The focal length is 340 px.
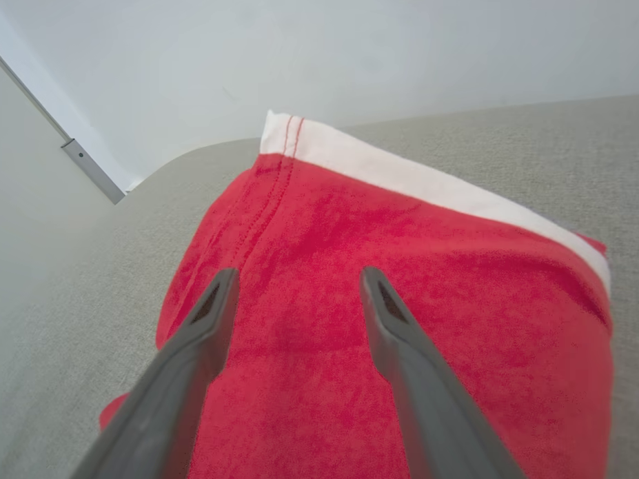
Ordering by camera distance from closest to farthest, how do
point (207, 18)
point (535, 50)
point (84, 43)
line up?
point (535, 50) < point (207, 18) < point (84, 43)

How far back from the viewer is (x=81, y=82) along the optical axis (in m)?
0.721

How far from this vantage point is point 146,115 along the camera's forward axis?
2.300 feet

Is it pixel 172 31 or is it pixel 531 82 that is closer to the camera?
pixel 531 82

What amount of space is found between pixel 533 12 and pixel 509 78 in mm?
64

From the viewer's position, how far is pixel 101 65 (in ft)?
2.155

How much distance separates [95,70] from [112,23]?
0.148 meters

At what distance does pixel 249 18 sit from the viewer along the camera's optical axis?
0.452 m

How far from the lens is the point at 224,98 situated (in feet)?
1.877

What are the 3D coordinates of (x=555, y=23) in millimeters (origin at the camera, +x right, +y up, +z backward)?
(223, 204, -315)

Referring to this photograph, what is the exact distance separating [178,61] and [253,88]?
0.151 meters

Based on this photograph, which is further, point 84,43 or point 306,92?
point 84,43

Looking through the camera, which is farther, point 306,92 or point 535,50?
point 306,92

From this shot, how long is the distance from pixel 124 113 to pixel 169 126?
0.139m

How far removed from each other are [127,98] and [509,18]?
69.5 cm

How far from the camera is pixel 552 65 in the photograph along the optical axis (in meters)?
0.340

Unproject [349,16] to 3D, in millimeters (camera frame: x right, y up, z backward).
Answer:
(35, 261, -393)

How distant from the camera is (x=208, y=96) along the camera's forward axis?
58.4 cm

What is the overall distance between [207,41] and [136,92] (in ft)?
0.836

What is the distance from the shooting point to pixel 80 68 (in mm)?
689

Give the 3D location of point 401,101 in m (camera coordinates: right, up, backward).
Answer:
(0.105, 0.177, -0.437)

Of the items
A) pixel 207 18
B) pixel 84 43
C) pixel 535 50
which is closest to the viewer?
pixel 535 50

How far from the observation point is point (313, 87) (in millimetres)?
480
